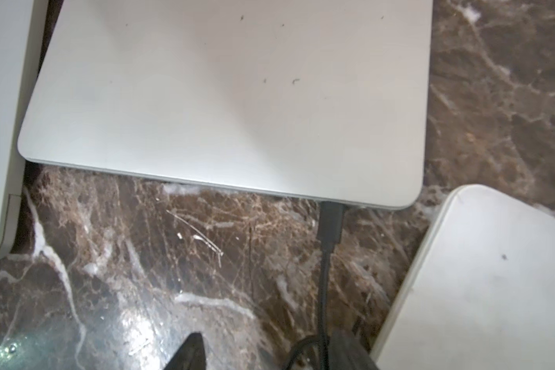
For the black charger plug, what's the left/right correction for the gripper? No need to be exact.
26 mm to the right
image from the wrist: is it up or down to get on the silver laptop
up
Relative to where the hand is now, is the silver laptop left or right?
left
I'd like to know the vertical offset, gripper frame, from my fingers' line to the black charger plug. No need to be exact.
29 mm up
